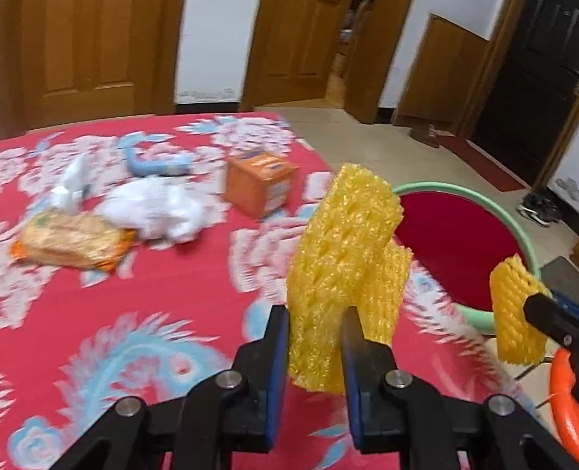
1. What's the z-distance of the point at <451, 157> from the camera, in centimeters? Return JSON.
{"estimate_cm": 203.8}
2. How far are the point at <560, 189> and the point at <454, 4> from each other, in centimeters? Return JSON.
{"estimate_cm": 147.6}
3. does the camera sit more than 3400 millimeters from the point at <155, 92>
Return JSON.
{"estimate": false}
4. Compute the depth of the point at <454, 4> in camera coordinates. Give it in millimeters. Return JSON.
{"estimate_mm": 1670}
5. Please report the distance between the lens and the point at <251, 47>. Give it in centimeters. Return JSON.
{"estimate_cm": 149.2}
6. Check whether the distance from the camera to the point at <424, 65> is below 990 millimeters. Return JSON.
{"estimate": false}
